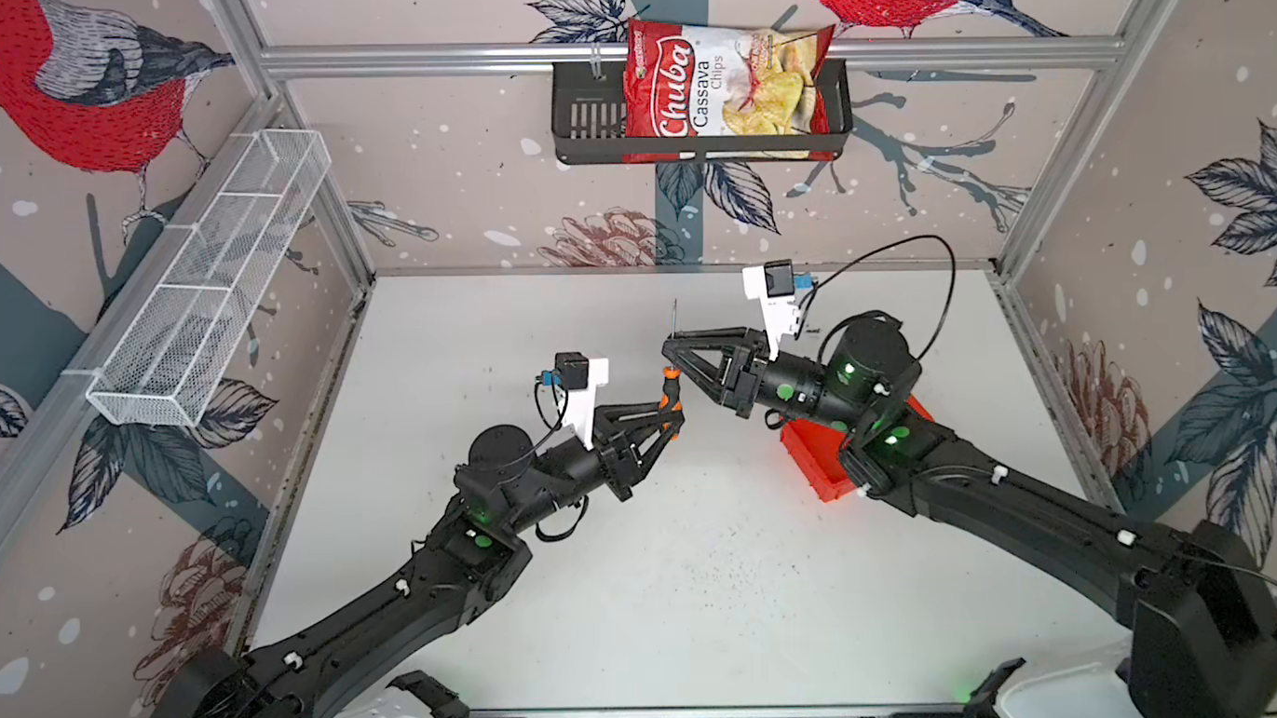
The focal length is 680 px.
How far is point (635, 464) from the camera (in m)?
0.67
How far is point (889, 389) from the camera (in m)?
0.56
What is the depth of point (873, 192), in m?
1.17
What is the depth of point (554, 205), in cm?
117.4
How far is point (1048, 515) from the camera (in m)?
0.51
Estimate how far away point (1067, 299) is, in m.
1.10
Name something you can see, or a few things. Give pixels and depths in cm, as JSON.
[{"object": "red cassava chips bag", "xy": [712, 82], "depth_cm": 88.8}]
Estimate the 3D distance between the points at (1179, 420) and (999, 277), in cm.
44.1
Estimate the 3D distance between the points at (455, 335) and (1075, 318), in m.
1.02
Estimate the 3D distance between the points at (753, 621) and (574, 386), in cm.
42.2
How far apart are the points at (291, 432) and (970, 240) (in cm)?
119.6
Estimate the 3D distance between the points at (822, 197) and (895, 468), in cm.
68.2
